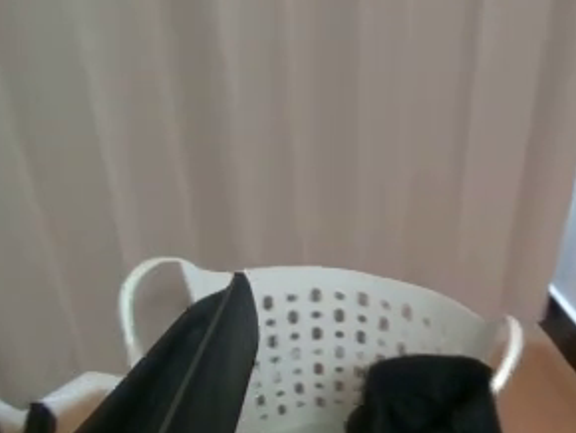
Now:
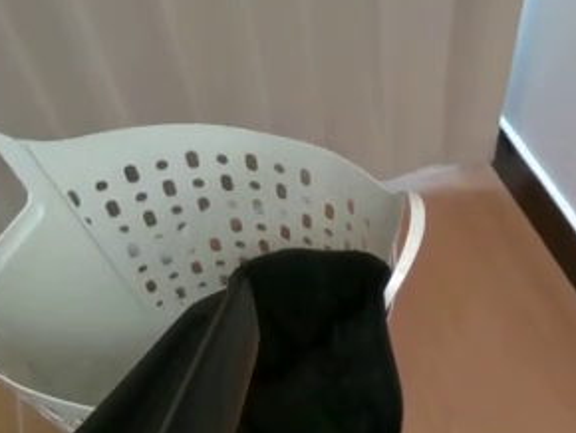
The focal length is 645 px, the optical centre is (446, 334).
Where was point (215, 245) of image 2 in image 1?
[318, 369]
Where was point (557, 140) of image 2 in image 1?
out of view
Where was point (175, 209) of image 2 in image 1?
[294, 336]
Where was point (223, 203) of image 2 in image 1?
[333, 333]
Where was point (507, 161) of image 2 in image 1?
[554, 321]
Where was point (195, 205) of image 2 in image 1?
[310, 333]
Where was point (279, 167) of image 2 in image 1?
[384, 303]
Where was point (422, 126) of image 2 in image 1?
[485, 287]
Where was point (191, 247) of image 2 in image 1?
[299, 369]
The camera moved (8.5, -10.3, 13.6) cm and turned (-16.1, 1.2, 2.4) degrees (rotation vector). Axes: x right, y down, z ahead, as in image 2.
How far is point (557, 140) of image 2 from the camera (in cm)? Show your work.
Same point in image 1: out of view, so can't triangulate
Estimated depth ≈ 103.7 cm
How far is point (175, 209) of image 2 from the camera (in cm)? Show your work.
Same point in image 1: (294, 336)
Lens distortion: small
Corrected for the turn = (294, 336) rotated by (16.1, -1.2, -2.4) degrees = (270, 157)
Shift in x = 270 − 175 = 95 px
Pixels from centre = 270 − 446 = -176 px
Depth = (focal length × move right − pixels from centre × move ahead) ÷ shift = (645 × 8.5 − (-176) × 13.6) ÷ 95 = (5482.5 − (-2393.6)) ÷ 95 = 7876.1 ÷ 95 = 82.9 cm
